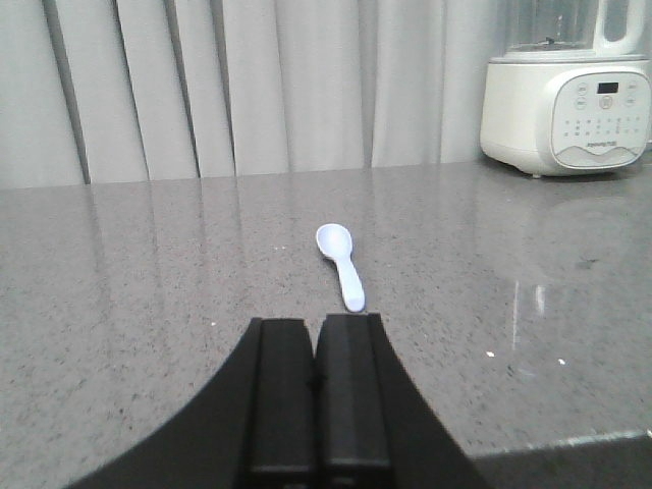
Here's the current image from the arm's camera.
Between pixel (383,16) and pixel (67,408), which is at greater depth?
pixel (383,16)
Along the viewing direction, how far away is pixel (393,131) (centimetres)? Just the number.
85.9
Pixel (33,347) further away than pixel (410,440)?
yes
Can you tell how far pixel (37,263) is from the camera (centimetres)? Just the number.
52.7
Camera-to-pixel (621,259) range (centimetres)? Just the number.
47.9
